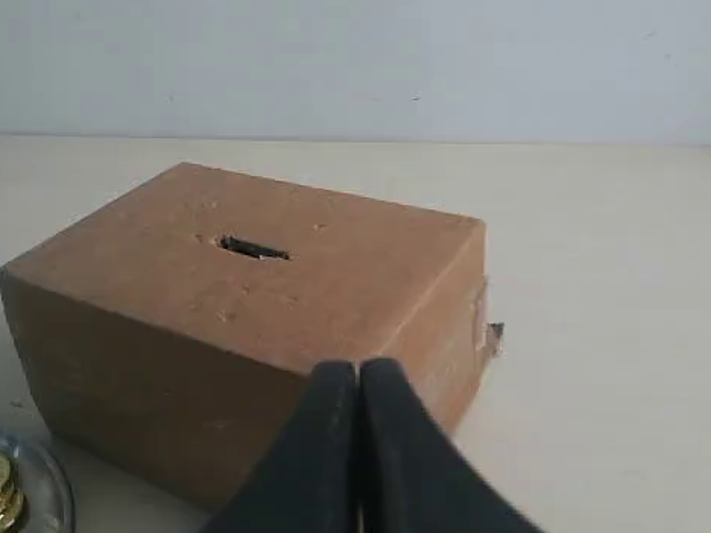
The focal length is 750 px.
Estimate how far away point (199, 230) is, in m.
0.37
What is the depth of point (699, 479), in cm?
34.5
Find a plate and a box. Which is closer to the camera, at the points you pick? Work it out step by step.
Plate: pixel (56, 518), depth ~ 35.6 cm
Box: pixel (167, 330), depth ~ 30.1 cm
Compare the depths: 30.1 < 35.6
Answer: box
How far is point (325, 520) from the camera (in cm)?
7.4
